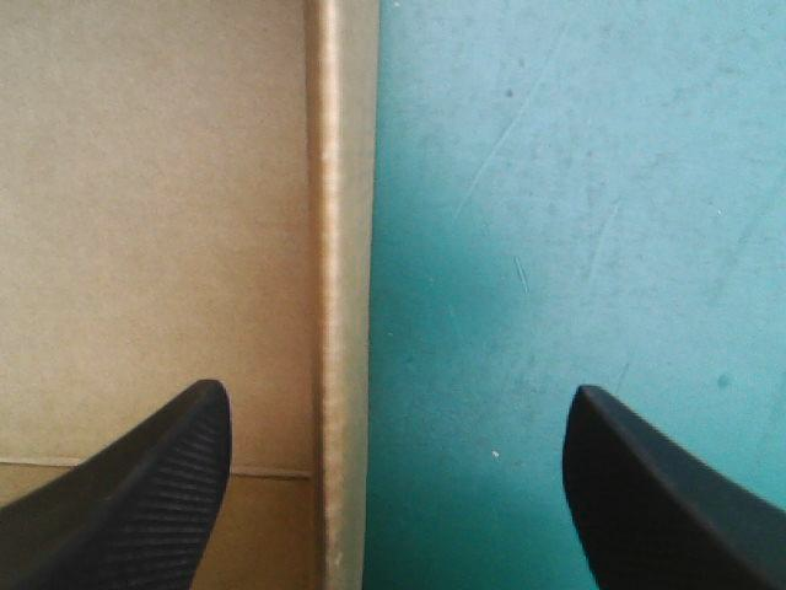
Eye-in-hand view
Relative to where the gripper currently aims, the box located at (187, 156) lies 7 cm to the left and 4 cm up.
The box appears at a camera distance of 19 cm.
